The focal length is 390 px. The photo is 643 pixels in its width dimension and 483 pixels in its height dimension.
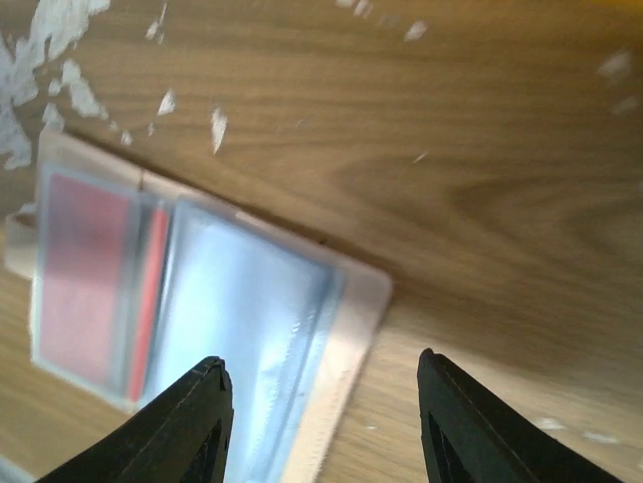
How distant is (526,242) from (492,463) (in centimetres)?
6.5

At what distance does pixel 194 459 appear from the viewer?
0.079 meters

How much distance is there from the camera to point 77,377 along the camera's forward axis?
0.606 ft

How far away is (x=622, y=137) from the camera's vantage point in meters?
0.095

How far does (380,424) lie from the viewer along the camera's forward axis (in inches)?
5.27

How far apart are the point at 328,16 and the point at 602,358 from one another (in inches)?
4.89

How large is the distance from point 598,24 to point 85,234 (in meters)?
0.189

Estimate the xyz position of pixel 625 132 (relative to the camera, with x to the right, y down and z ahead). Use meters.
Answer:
(0.074, -0.027, 0.095)

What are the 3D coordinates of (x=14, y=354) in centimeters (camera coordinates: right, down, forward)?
(-16.8, 6.1, 21.2)

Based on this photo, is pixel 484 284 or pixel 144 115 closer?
pixel 484 284

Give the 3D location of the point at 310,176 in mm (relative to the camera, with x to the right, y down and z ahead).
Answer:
(-4, -22, 128)

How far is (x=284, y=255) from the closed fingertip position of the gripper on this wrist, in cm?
5.1

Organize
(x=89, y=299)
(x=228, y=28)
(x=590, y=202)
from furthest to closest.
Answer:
(x=89, y=299)
(x=228, y=28)
(x=590, y=202)

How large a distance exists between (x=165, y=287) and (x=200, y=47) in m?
0.090

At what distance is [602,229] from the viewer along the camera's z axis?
100mm

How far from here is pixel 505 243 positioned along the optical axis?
109 millimetres

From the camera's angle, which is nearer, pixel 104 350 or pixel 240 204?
pixel 240 204

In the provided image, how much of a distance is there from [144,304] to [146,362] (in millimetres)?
26

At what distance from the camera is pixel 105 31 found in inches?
5.90

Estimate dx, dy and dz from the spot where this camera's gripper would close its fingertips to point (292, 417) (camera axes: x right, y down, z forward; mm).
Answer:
(-11, 30, 46)

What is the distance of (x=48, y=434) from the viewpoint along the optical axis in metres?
0.213

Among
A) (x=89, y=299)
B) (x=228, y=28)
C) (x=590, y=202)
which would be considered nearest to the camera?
(x=590, y=202)

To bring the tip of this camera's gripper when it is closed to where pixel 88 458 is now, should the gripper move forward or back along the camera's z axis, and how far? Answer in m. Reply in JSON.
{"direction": "back", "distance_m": 0.041}

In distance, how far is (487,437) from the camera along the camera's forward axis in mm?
62

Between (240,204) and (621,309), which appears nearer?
(621,309)

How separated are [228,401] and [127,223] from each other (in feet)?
0.303

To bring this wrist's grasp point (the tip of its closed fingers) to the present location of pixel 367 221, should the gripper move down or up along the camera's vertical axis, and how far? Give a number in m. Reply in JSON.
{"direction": "up", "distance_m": 0.040}
